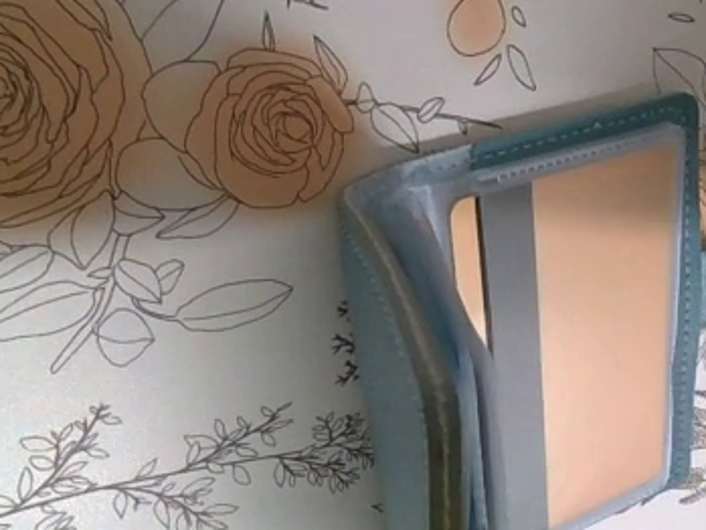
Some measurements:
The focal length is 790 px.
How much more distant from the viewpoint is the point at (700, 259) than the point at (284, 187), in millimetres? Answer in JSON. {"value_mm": 38}
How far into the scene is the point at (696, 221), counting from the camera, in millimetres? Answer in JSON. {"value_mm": 172}
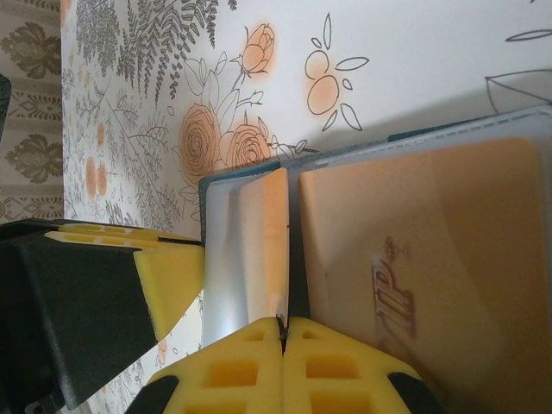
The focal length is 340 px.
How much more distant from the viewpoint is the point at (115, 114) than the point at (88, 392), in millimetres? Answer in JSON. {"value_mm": 142}
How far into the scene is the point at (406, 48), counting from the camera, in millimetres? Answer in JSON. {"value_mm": 82}
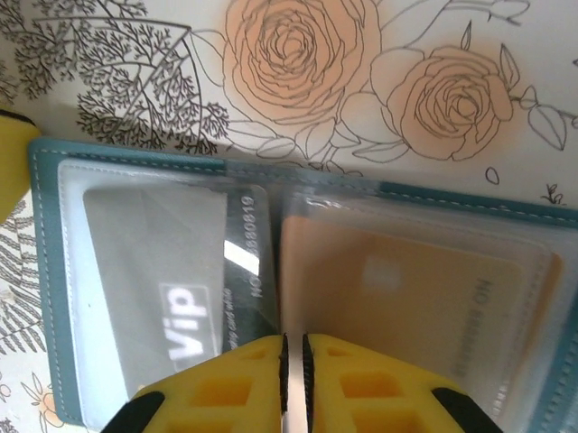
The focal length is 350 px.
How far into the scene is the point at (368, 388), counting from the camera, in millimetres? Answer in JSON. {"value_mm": 72}
